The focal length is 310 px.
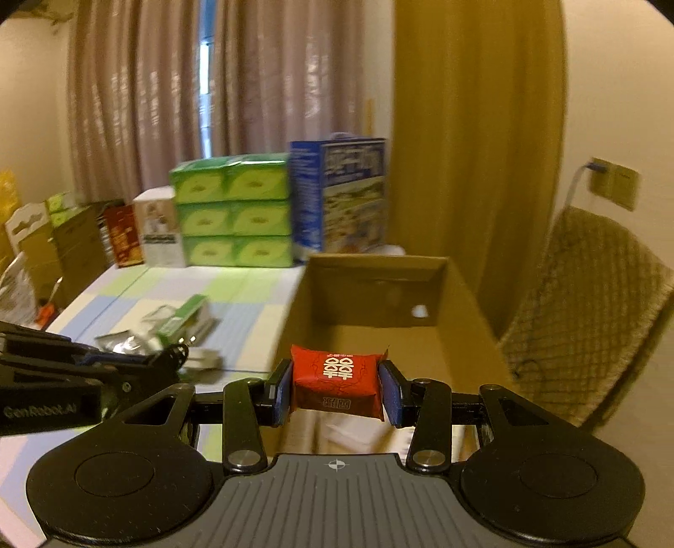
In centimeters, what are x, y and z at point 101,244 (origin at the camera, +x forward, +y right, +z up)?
(126.8, -117.3, 23.6)

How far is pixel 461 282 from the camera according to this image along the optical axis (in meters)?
0.385

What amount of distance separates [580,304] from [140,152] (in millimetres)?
1965

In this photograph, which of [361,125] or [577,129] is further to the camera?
[361,125]

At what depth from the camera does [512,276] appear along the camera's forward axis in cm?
85.5

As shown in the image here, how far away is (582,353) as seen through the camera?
1.732ft

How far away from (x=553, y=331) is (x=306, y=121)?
1327 millimetres

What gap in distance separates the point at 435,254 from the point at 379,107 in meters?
0.462

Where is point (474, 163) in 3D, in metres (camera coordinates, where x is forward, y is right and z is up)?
(0.689, 0.351, 0.319)

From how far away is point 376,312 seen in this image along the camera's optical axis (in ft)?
1.629

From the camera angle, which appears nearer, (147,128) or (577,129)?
(577,129)

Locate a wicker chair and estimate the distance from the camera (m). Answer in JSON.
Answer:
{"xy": [585, 312], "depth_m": 0.538}

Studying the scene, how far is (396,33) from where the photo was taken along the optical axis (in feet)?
1.757

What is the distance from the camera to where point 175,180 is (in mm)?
591

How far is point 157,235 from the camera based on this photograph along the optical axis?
663mm

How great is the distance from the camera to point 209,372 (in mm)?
425

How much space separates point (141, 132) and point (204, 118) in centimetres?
38.9

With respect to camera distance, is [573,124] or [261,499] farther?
[573,124]
